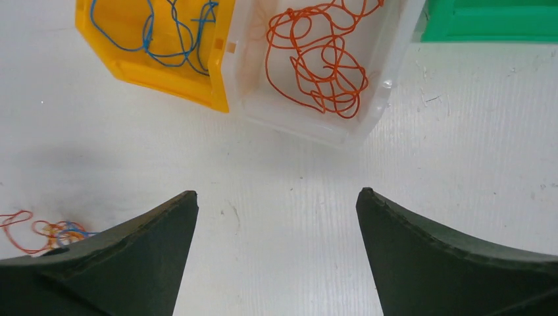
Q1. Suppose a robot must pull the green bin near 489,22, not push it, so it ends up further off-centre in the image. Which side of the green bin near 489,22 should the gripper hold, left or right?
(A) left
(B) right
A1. B

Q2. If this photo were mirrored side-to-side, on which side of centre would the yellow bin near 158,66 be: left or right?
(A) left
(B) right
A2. B

